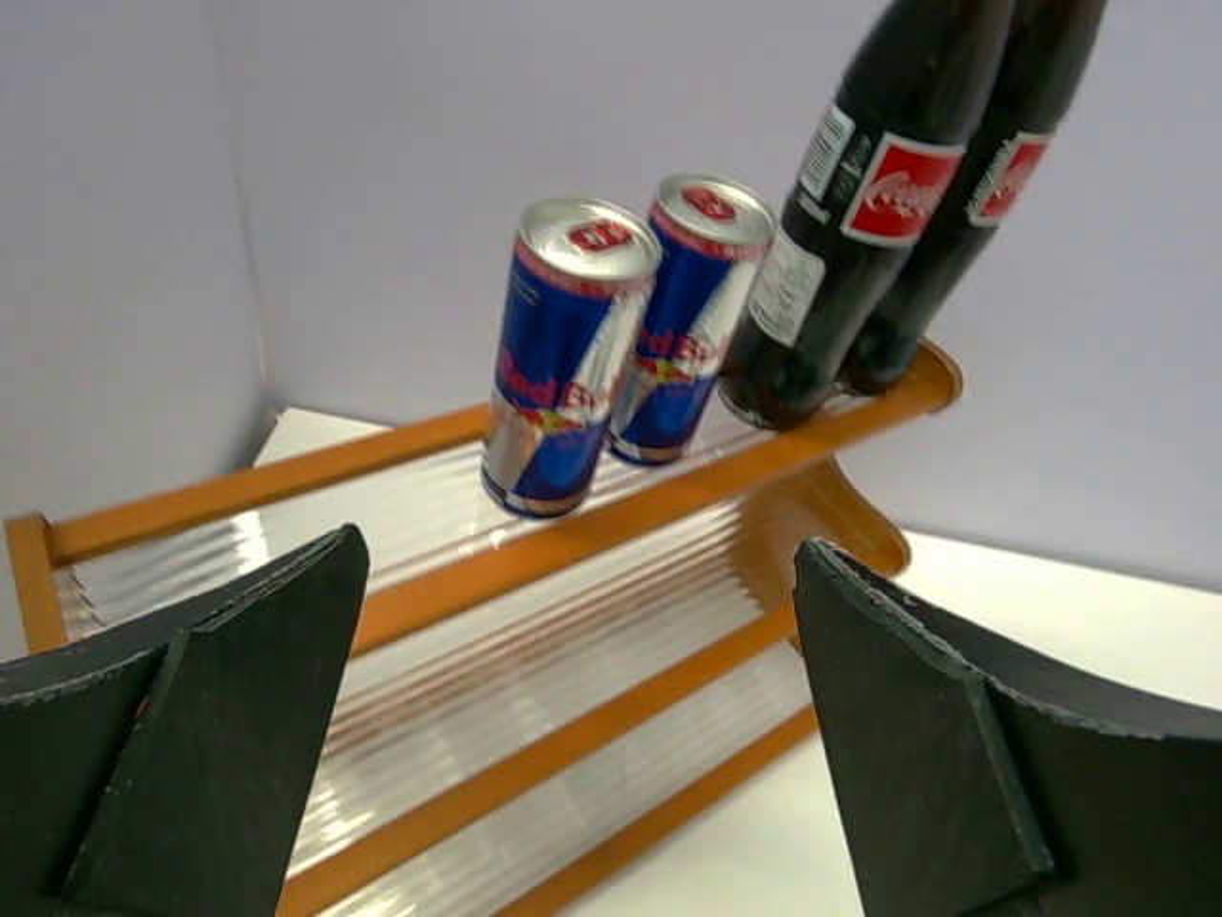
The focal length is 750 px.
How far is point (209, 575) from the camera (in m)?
0.313
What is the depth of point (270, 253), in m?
0.640
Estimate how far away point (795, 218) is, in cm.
34.6
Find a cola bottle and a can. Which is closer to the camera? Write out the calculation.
Cola bottle: pixel (888, 144), depth ≈ 30.3 cm
Can: pixel (583, 268), depth ≈ 25.0 cm
Comparison: 25.0 < 30.3
Closer to the camera: can
